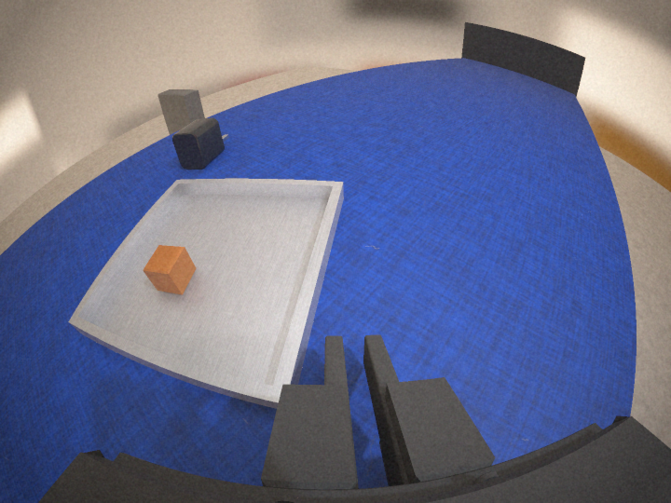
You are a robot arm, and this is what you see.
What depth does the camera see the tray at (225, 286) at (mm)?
156 millimeters
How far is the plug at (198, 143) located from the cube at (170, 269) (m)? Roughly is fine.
0.16 meters
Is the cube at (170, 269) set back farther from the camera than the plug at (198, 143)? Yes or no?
no
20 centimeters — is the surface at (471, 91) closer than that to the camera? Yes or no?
no
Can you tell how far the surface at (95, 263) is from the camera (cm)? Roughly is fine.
18 centimeters
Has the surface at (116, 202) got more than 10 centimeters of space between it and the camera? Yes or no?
yes
